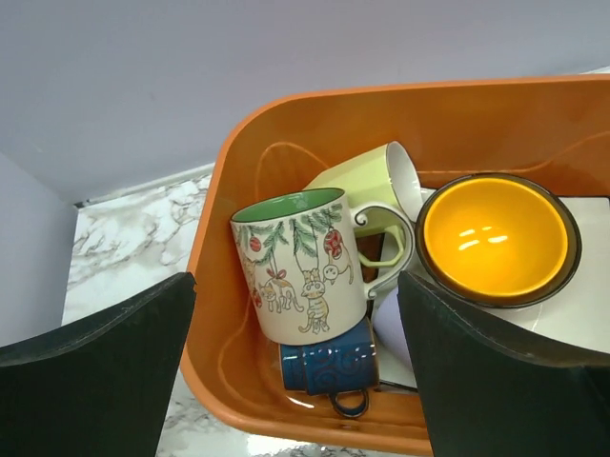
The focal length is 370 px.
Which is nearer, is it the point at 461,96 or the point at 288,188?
the point at 461,96

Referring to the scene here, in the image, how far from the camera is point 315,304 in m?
0.297

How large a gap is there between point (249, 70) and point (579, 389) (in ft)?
1.440

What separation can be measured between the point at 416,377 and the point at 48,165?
21.67 inches

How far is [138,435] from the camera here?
4.26 inches

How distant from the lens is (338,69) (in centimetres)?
44.4

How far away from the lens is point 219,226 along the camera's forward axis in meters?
0.303

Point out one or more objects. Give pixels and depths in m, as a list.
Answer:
- festive mug (300, 262): 0.288 m

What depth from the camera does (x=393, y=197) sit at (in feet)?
1.075

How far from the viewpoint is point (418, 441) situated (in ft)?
0.651

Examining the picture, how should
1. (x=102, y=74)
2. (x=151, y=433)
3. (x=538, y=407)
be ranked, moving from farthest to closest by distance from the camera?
(x=102, y=74)
(x=151, y=433)
(x=538, y=407)

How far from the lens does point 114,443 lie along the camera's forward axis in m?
0.095

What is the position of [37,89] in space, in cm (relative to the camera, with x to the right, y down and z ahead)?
(-28.9, -15.4, 39.6)

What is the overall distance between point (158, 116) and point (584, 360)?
486mm

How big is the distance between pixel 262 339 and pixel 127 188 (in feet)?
1.138

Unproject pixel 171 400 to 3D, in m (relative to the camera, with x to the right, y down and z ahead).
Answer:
(-0.145, 0.178, 0.394)

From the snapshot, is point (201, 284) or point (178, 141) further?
point (178, 141)

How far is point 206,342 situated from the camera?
0.862 feet
